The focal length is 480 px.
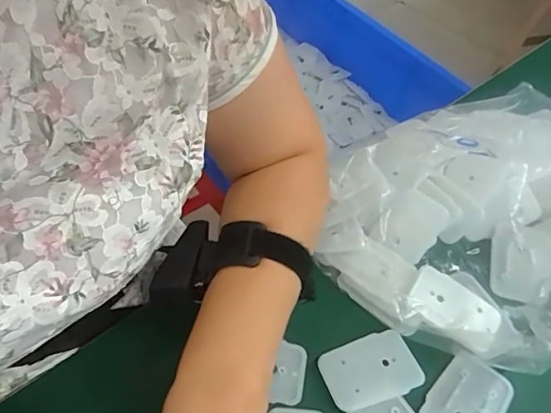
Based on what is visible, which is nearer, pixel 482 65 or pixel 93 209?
pixel 93 209

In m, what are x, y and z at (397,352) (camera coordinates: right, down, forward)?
(0.087, 0.106, 0.365)

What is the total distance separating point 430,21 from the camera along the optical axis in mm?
1861

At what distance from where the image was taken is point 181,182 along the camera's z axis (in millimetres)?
265

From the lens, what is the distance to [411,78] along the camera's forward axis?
825mm

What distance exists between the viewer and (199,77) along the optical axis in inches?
9.78

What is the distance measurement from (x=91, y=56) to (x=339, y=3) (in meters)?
0.773

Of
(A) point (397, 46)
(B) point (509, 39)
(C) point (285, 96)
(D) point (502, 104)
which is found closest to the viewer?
(C) point (285, 96)

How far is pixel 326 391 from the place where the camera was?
13.56 inches

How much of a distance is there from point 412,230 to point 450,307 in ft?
0.225

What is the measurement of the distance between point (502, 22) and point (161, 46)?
190.1 cm

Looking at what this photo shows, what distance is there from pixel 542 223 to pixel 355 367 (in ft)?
0.714

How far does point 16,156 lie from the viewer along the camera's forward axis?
190mm

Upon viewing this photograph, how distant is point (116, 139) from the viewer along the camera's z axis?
228mm

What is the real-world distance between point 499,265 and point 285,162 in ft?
0.698

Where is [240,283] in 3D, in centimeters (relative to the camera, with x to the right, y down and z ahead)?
(-2.3, 4.7, 29.3)

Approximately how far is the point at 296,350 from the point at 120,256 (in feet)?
0.547

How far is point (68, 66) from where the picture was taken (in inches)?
7.73

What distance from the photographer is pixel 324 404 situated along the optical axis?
339mm

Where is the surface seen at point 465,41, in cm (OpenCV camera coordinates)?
(68.5, -60.6, 181.1)

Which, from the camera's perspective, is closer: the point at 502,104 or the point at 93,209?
the point at 93,209

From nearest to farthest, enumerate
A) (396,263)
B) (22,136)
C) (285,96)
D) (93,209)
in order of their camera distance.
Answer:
(22,136), (93,209), (285,96), (396,263)

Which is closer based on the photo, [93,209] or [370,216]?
[93,209]
